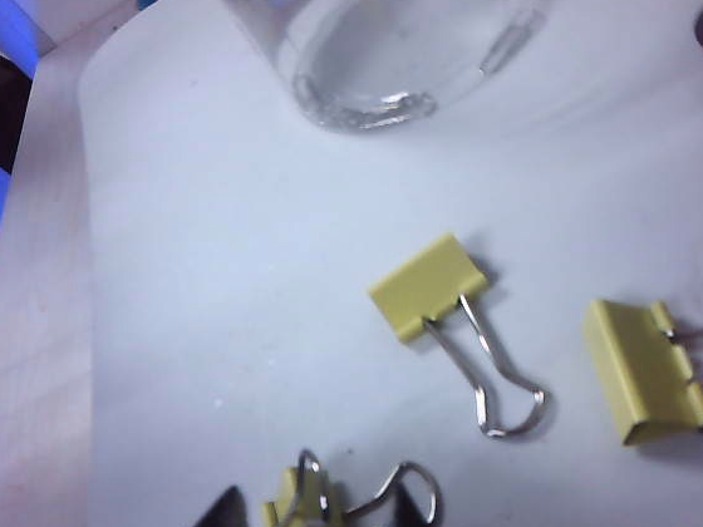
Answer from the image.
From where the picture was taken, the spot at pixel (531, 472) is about 11.0cm away.
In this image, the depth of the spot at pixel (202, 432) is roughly 15.1cm.
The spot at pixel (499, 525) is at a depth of 10.7cm.
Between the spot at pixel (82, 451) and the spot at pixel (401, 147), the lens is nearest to the spot at pixel (401, 147).
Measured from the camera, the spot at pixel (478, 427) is 11.9cm away.
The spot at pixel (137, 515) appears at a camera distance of 14.6cm.
